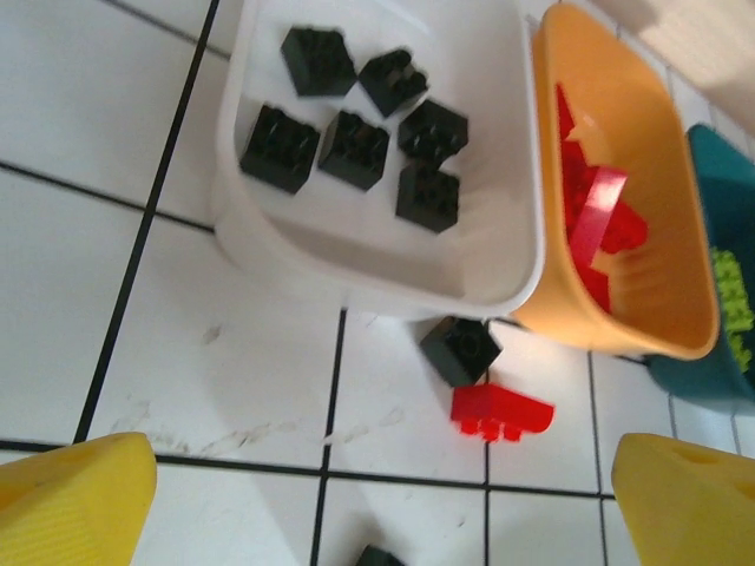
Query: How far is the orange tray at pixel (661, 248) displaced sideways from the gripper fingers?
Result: Should be 21.7 cm to the right.
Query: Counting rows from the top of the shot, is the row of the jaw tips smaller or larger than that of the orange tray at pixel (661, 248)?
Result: The row number is larger for the jaw tips.
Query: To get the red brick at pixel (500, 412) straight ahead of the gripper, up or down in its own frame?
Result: The gripper should go down.
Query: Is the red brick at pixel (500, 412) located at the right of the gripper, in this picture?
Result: yes
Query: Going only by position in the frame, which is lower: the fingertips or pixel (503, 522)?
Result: Pixel (503, 522) is lower in the frame.
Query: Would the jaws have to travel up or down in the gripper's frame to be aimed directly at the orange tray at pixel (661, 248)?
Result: It's down.
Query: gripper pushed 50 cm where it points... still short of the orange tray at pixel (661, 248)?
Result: no
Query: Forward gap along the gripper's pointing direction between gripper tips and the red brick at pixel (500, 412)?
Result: Looks like 11.5 cm.
